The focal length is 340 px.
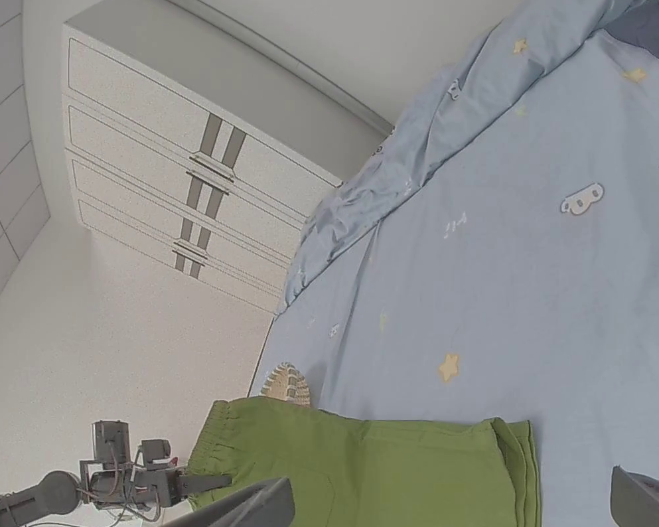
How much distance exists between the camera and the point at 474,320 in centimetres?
36.1

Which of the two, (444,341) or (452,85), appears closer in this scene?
(444,341)

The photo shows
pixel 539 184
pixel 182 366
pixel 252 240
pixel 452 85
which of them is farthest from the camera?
pixel 182 366

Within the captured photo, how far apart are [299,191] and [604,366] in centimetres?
159.5

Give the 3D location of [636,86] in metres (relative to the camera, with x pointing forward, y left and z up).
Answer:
(0.279, -0.335, 0.230)

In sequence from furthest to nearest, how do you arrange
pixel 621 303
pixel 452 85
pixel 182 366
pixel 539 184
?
1. pixel 182 366
2. pixel 452 85
3. pixel 539 184
4. pixel 621 303

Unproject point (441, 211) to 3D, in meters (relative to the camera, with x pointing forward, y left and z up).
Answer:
(0.580, -0.190, 0.095)

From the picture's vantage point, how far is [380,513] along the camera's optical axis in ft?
1.074

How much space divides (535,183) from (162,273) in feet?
9.253

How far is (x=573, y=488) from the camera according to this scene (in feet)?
0.542

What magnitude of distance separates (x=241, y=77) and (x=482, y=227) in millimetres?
1529

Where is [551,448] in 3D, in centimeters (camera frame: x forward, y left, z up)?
(19.9, -16.2, -14.1)

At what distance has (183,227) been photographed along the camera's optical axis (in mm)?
2189

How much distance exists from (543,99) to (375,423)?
558 mm

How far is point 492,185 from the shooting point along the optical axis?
1.542ft

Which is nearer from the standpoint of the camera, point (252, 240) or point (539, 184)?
point (539, 184)

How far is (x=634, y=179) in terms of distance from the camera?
23.7 centimetres

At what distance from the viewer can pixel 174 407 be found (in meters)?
3.093

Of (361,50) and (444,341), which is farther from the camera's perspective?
(361,50)

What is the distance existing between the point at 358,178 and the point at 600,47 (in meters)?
0.852

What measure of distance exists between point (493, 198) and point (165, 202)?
1.992 metres

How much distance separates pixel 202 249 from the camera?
232.6 cm

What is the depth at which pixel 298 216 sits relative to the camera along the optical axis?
182.8 cm
